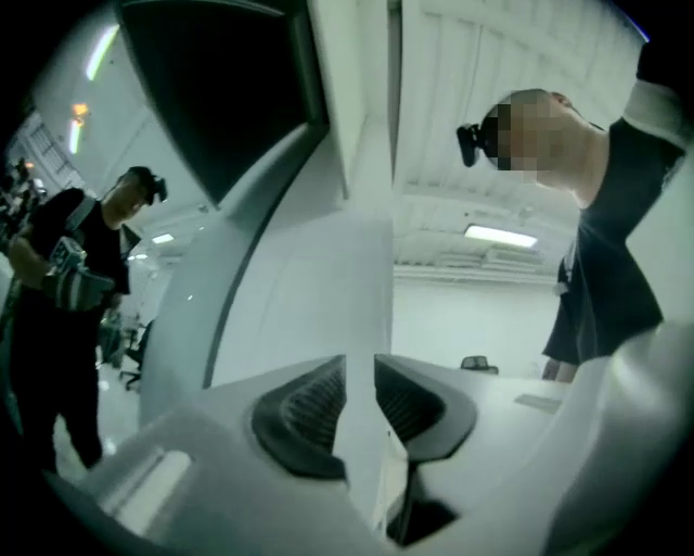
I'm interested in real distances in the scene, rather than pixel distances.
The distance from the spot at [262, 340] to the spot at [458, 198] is 1.881 m.
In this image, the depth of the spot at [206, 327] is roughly 0.284 m.
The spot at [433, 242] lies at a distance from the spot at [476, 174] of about 1.114 m.
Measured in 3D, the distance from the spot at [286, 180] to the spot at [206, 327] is 0.510 m.
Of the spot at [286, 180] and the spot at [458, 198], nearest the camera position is the spot at [286, 180].
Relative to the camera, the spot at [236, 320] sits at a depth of 0.290 m.
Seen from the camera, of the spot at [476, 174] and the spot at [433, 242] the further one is the spot at [433, 242].
